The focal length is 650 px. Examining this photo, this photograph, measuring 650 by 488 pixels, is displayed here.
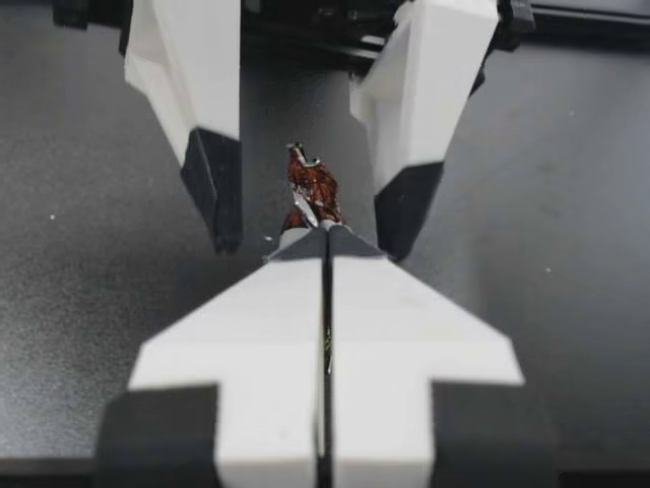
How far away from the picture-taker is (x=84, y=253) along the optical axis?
37.8 centimetres

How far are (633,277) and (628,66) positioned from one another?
224 millimetres

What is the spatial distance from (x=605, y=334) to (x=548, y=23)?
296 millimetres

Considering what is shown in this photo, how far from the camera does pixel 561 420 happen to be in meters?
0.353

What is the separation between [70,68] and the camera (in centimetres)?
46.6

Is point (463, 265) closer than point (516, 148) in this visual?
Yes

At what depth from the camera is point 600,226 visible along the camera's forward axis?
0.439 m

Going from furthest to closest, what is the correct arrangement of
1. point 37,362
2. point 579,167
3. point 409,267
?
point 579,167
point 409,267
point 37,362

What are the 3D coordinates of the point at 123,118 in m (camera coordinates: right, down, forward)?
(-0.137, -0.093, 0.444)

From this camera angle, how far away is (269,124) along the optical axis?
458 millimetres

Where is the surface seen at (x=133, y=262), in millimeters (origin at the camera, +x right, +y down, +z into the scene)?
(-110, 5, 379)

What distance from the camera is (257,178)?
0.429 m

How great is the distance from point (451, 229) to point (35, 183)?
26.5 centimetres

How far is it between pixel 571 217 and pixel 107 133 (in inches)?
12.56

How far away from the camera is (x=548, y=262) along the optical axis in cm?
41.5

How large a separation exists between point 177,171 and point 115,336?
12.4cm

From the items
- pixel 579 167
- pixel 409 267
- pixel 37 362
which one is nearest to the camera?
pixel 37 362

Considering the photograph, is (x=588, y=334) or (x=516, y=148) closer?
(x=588, y=334)

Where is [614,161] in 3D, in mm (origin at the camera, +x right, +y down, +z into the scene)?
(216, -68, 478)

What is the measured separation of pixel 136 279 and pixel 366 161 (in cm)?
17.4

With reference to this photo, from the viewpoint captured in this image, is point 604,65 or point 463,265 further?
point 604,65

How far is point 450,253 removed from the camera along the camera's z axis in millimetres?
409

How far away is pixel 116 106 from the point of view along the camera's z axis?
17.72 inches
